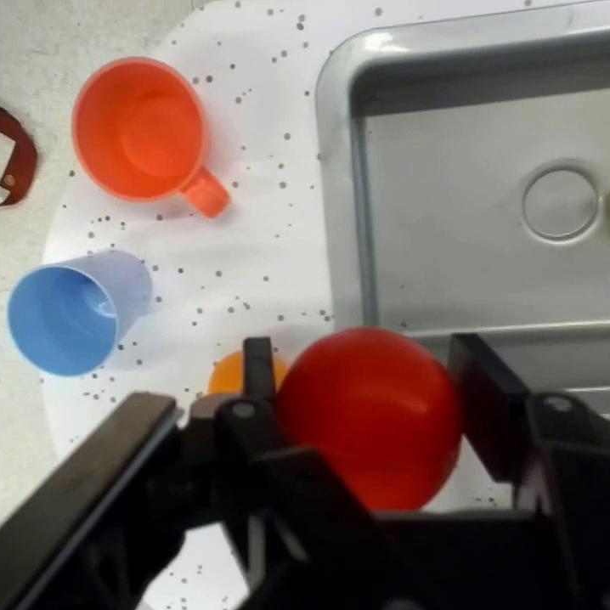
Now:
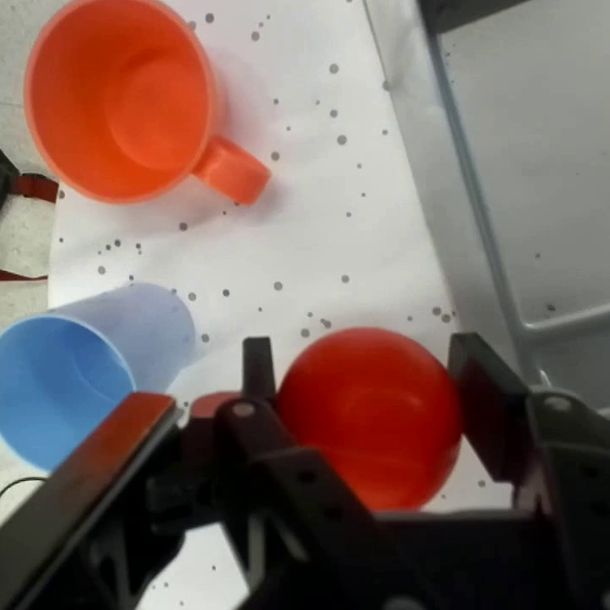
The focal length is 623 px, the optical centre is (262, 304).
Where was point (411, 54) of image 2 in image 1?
[340, 140]
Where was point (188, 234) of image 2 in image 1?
[161, 224]
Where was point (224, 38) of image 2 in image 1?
[216, 95]
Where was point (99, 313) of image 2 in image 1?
[98, 273]
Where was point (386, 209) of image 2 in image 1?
[303, 238]
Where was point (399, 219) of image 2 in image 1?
[310, 247]
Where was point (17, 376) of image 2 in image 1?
[30, 304]
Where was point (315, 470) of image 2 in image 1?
on the gripper
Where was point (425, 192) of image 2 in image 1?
[330, 233]
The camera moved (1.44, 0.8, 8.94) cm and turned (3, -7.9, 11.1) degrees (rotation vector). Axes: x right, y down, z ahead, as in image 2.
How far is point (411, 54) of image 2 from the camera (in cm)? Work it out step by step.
Same point in image 1: (340, 140)
Lens distortion: small
Without the rotation = (340, 140) rotated by (-3, 7.9, -11.1) degrees = (396, 151)
Disparity in y = 151 − 54 = 97 px
Pixels from centre = 151 − 304 = -153 px
Depth = (focal length × move down − pixels from centre × move ahead) / disparity = (623 × 0.8 − (-153) × 8.94) / 97 = (498.4 − (-1367.82)) / 97 = 1866.22 / 97 = 19.2 cm
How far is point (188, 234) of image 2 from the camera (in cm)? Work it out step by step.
Same point in image 1: (161, 224)
Lens distortion: small
Without the rotation = (161, 224) rotated by (-3, 7.9, -11.1) degrees = (237, 270)
Disparity in x = 237 − 188 = 49 px
Pixels from centre = 237 − 262 = -25 px
Depth = (focal length × move right − pixels from centre × move ahead) / disparity = (623 × 1.44 − (-25) × 8.94) / 49 = (897.12 − (-223.5)) / 49 = 1120.62 / 49 = 22.9 cm
